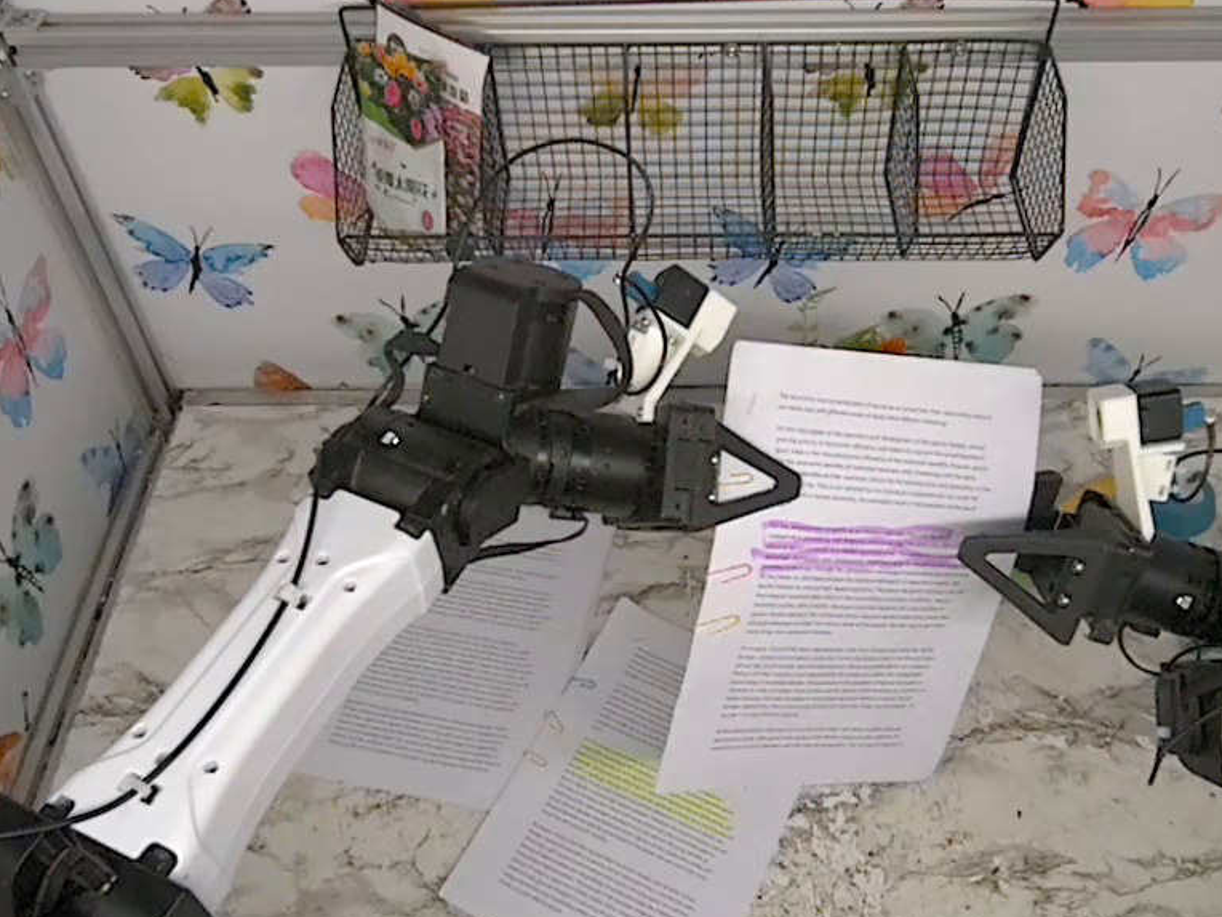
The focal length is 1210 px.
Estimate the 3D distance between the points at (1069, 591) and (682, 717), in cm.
24.2
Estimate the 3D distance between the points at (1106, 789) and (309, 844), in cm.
62.6
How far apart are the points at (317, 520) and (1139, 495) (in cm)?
45.4
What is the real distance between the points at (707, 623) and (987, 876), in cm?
36.5
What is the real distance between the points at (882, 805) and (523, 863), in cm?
28.3
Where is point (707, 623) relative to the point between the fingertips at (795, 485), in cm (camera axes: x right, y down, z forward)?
-5.1, 8.1, 0.7
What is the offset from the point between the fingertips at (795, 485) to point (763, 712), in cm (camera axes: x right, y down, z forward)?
-1.4, 14.3, 5.9
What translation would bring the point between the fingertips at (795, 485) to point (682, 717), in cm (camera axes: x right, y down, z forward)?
-6.6, 14.3, 3.7
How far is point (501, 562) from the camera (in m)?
1.102
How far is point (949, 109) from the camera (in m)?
0.983
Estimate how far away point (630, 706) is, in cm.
100.6
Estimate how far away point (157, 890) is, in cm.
42.7
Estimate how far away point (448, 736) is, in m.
0.988
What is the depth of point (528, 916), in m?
0.897
